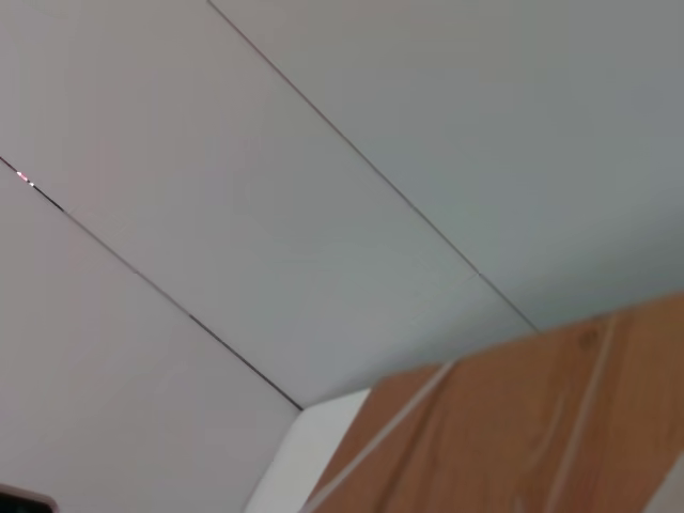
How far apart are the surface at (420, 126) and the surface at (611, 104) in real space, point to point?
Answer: 17.0 centimeters
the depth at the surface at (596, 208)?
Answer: 61.1 centimeters
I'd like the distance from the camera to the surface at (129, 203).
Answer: 83.2 centimeters
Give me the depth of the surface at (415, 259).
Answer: 73.4 centimeters
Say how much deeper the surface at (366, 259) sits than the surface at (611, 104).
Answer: 21.5 centimeters
